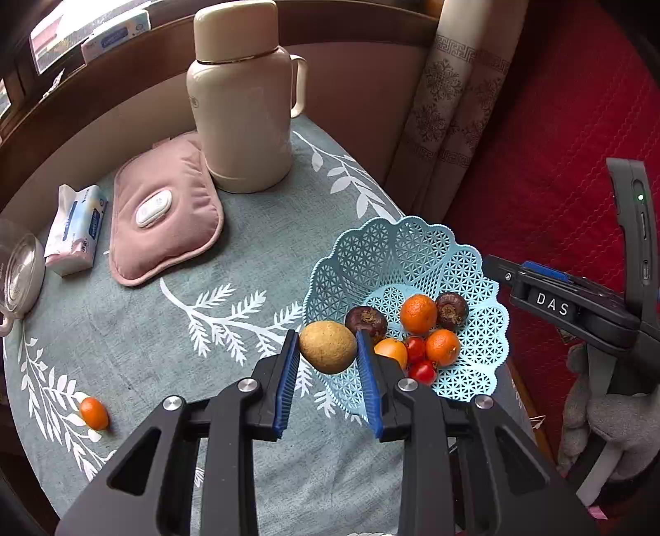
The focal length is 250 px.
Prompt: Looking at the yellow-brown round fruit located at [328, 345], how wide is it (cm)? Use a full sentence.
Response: For the yellow-brown round fruit located at [328, 345], the width is 2.7 cm.

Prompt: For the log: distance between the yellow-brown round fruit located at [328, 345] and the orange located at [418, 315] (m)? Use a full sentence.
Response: The straight-line distance between the yellow-brown round fruit located at [328, 345] and the orange located at [418, 315] is 0.150 m.

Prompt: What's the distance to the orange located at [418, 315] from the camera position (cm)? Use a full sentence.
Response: The camera sees the orange located at [418, 315] at a depth of 23.2 cm.

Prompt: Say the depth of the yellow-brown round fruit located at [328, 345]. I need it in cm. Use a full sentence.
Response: In camera coordinates, the yellow-brown round fruit located at [328, 345] has a depth of 11.0 cm.

